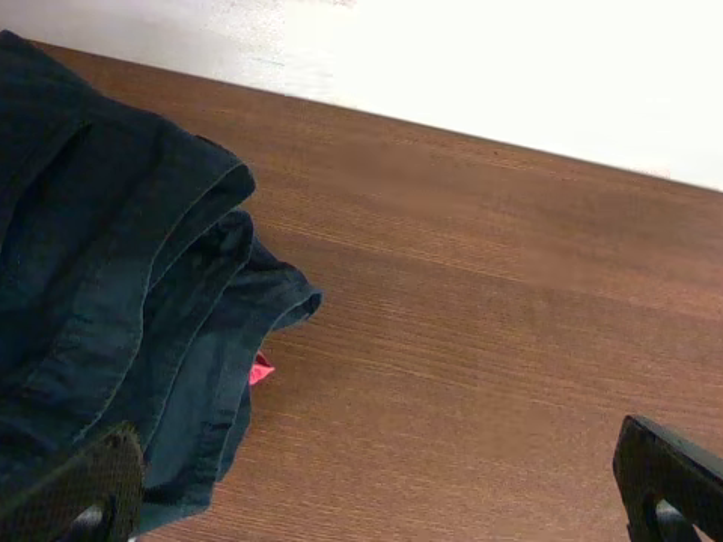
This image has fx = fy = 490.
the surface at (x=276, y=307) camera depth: 27.6 cm
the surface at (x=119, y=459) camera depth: 9.0 cm
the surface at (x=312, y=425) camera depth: 37.6 cm
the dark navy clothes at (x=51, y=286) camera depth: 24.4 cm
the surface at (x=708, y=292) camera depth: 45.2 cm
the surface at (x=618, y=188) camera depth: 48.6 cm
